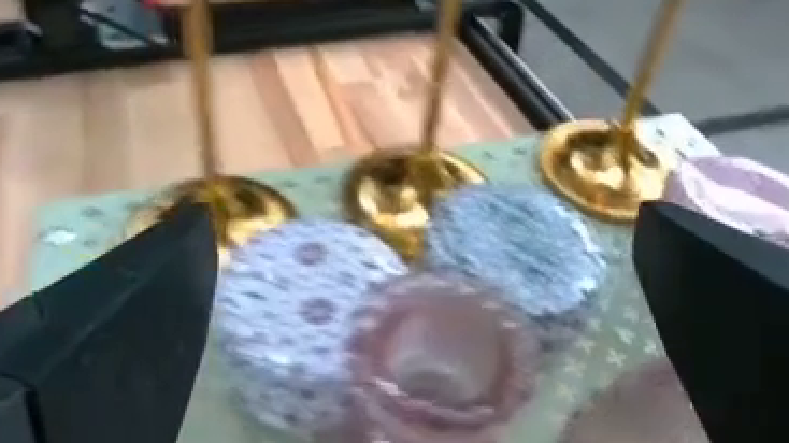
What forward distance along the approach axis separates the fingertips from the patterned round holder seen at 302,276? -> about 0.089 metres
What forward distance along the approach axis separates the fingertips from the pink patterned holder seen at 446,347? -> about 0.028 metres
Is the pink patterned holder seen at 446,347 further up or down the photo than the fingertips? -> down
